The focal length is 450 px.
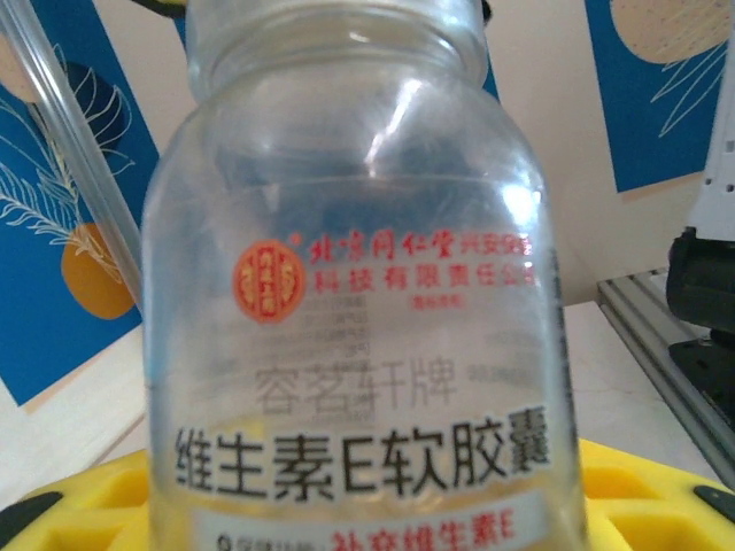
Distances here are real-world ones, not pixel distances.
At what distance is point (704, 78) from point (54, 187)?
930 millimetres

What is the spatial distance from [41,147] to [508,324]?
0.861 m

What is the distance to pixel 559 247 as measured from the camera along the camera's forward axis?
2.173 feet

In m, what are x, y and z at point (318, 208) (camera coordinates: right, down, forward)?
(-0.006, -0.008, 0.051)

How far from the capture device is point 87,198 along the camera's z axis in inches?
29.77

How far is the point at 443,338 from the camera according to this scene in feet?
0.163

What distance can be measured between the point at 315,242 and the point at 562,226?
669 mm

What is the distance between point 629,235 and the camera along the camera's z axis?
639 mm

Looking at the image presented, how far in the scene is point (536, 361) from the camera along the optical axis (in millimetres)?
54

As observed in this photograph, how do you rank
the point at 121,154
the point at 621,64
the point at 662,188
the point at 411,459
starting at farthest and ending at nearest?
the point at 121,154, the point at 662,188, the point at 621,64, the point at 411,459

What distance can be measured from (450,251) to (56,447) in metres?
0.738

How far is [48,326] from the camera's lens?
2.097 ft

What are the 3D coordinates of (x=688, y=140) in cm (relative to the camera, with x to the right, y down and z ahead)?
(41.7, -17.5, 58.1)

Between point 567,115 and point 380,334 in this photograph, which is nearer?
point 380,334

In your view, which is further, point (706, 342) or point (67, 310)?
point (67, 310)

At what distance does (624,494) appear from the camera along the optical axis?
6.2cm

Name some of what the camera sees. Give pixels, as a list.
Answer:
- clear glass pill bottle (357, 320)

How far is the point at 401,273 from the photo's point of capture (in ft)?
0.166
